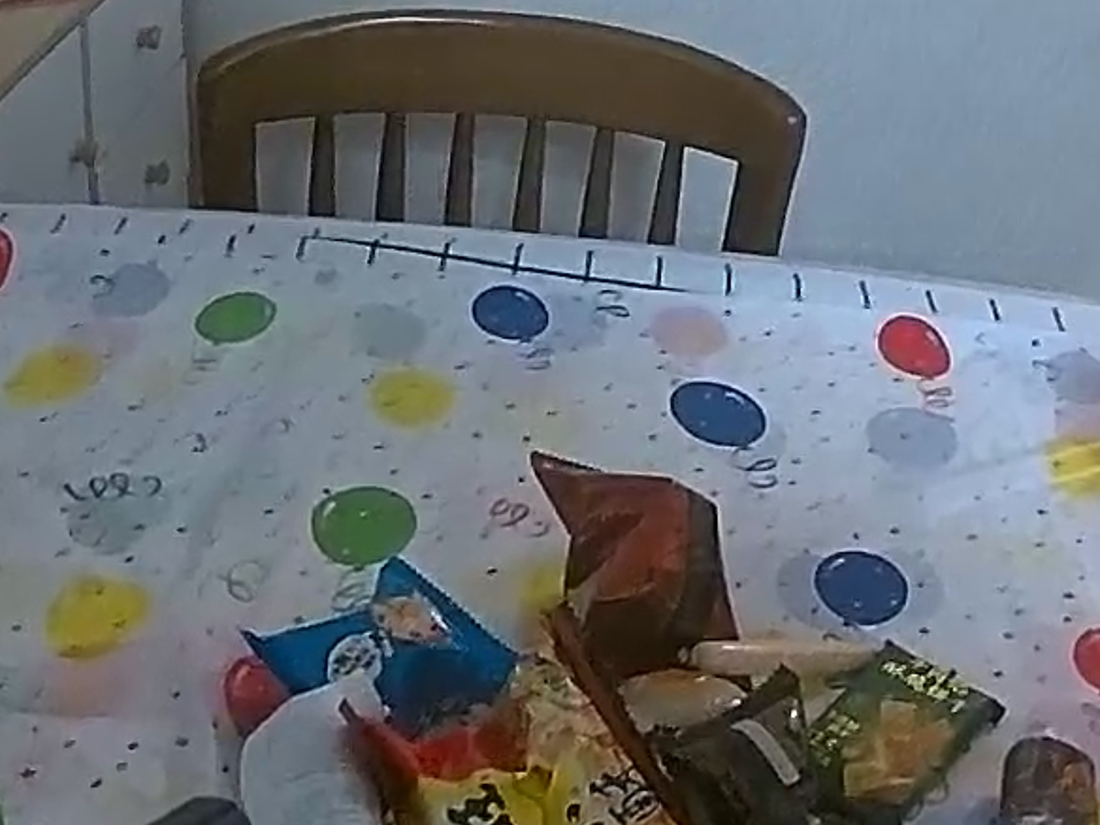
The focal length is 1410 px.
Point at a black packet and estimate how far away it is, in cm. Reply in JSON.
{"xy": [769, 807], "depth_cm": 41.9}
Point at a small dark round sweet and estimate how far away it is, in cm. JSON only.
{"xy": [1044, 792], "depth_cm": 45.4}
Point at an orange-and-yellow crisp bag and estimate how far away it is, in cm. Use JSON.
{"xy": [539, 822], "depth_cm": 38.1}
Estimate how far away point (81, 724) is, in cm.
43.6
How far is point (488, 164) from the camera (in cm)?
105.4
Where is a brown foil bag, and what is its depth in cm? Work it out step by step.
Position in the image: (635, 547)
Edge pixels: (621, 474), (669, 665)
Apparent span = √((669 − 621)² + (665 − 474)²) = 197 px
Real span ≈ 7.1 cm
Distance from the camera = focal length × real span / apparent span = 1410 × 7.1 / 197 = 50.8 cm
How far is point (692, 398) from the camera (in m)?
0.66
